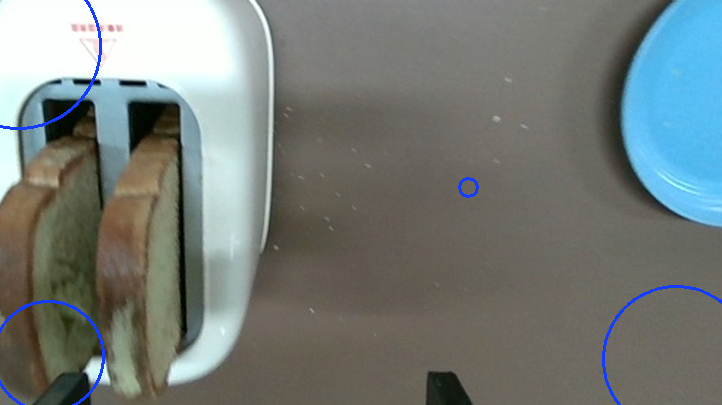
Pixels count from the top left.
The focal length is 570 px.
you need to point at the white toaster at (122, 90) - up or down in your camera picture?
up

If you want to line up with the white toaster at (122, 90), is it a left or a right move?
left

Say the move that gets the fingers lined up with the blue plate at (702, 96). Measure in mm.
right 310, then up 94

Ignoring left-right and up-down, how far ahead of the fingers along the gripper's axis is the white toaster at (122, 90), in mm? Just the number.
114

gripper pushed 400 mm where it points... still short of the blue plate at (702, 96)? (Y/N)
N

